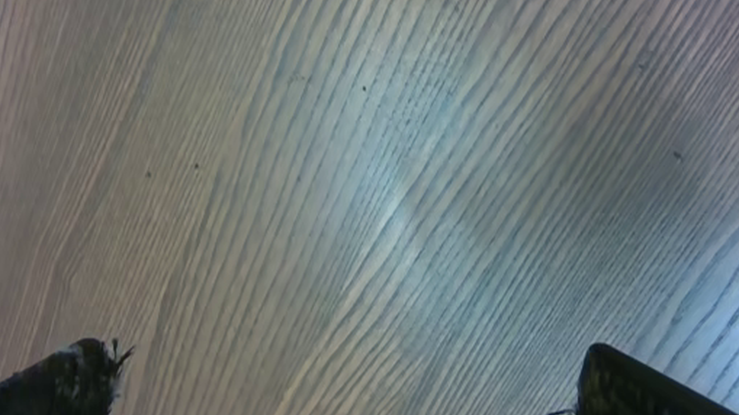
[request] how far away is the surface at [479, 338] from the camera in this shot
[reply] 30.0 cm
[request] I need to know: is the surface at [389, 317] over 50 cm from the camera?
[reply] Nope
[request] How far into the scene is the surface at [334, 243], counting from the camera?
[reply] 31.6 cm
[request] between the surface at [536, 183] and the surface at [23, 185] which is further from camera
[reply] The surface at [23, 185]
